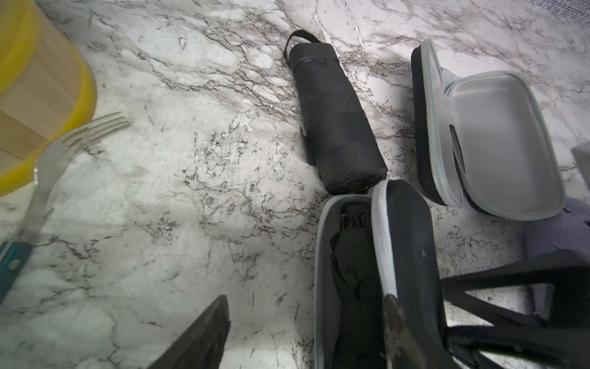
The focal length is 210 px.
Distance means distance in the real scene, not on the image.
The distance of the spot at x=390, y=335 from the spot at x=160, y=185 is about 180 millimeters.
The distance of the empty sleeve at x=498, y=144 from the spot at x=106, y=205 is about 410 millimeters.
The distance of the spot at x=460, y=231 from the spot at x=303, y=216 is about 168 millimeters.
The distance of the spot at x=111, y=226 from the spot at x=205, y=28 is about 207 millimeters.
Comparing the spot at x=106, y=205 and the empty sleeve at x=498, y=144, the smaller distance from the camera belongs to the spot at x=106, y=205.
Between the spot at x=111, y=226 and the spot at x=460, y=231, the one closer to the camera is the spot at x=111, y=226.
